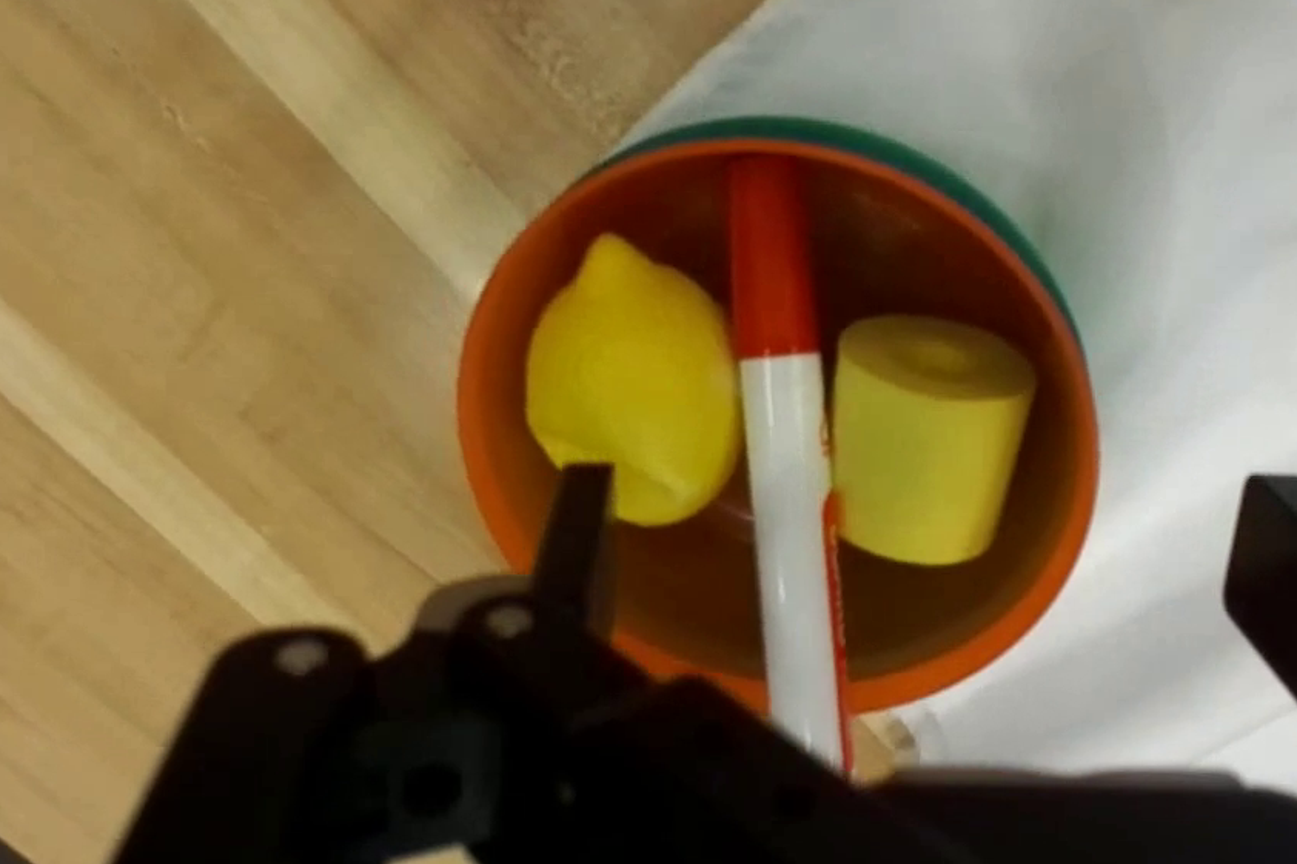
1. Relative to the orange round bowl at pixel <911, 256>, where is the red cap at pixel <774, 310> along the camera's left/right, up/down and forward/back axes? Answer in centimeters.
Left: 2.9 centimetres, down: 1.2 centimetres and back: 2.0 centimetres
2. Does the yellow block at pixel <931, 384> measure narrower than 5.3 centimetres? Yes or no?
Yes
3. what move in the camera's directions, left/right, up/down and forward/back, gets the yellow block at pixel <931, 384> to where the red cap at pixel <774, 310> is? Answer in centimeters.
Left: 2.9 centimetres, up: 1.4 centimetres and forward: 0.5 centimetres
